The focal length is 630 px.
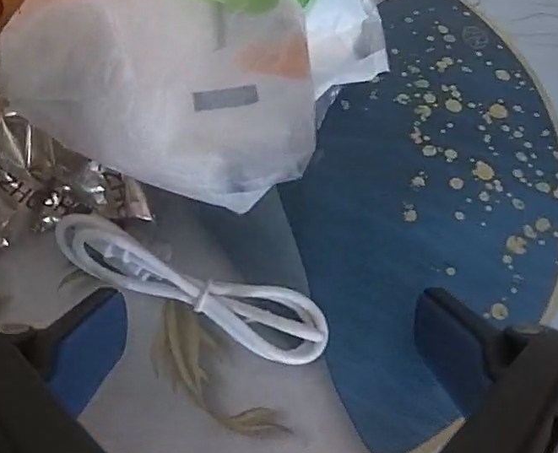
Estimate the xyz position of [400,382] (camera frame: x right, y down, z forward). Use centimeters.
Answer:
(3.2, 4.2, 16.3)

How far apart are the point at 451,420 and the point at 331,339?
39 mm

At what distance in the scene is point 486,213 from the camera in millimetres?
191

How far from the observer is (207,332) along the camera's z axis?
0.169 metres

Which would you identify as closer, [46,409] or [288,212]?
[46,409]

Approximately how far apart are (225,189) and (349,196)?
60 mm

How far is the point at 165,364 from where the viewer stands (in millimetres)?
164

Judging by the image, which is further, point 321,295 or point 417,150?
point 417,150

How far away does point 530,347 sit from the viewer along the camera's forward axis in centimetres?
9.1

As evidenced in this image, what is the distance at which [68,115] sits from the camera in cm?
14.5

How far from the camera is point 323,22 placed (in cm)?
19.1

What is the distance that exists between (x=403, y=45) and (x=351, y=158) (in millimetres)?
61

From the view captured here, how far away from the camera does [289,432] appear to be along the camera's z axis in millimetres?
155

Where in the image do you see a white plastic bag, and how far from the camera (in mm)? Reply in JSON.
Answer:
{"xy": [164, 72], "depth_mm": 138}

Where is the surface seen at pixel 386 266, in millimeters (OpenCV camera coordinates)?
(31, 12, 181)

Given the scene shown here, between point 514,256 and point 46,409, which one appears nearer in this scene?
point 46,409

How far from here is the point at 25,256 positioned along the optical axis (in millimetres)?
179

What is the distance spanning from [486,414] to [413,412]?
0.289 feet
